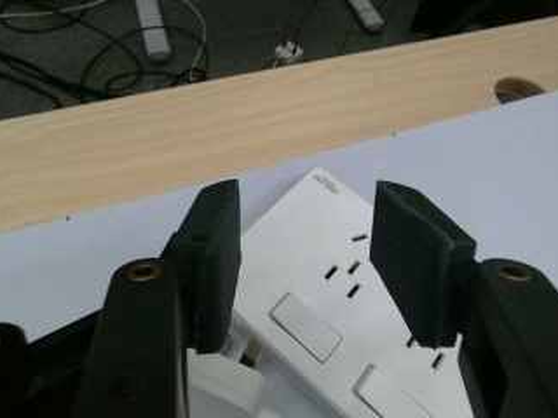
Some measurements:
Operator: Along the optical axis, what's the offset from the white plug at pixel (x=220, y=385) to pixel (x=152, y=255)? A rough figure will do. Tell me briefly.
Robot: 6cm more distance.
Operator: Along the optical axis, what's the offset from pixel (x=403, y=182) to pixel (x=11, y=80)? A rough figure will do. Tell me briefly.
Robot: 84cm more distance.
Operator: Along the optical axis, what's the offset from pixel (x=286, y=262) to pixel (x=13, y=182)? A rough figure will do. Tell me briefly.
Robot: 6cm more distance.
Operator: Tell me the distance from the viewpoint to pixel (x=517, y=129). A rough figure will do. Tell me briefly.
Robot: 26cm from the camera.
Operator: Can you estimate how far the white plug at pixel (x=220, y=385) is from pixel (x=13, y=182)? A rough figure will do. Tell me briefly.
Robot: Straight line: 19cm.
